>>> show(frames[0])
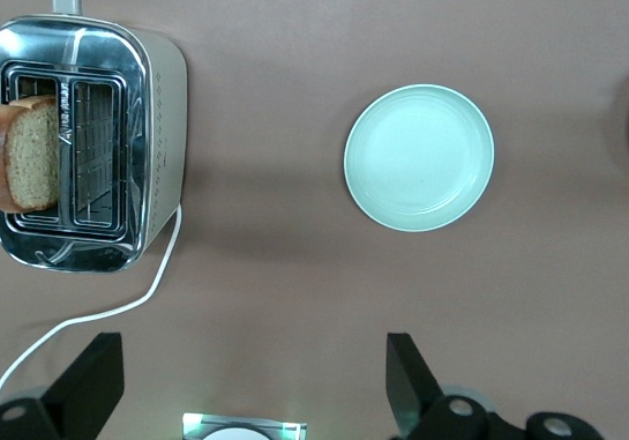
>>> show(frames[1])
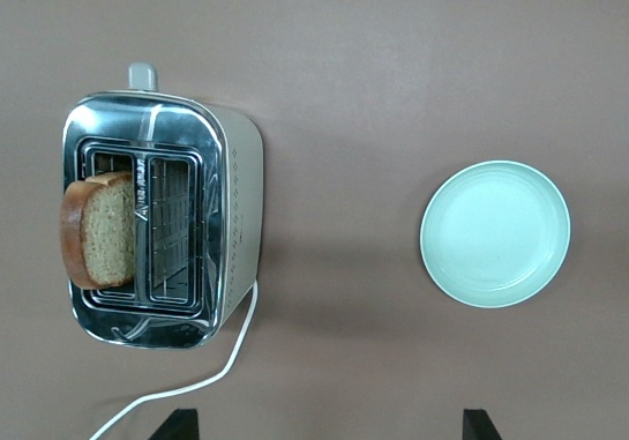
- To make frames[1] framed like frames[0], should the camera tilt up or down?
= down
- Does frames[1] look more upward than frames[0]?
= yes
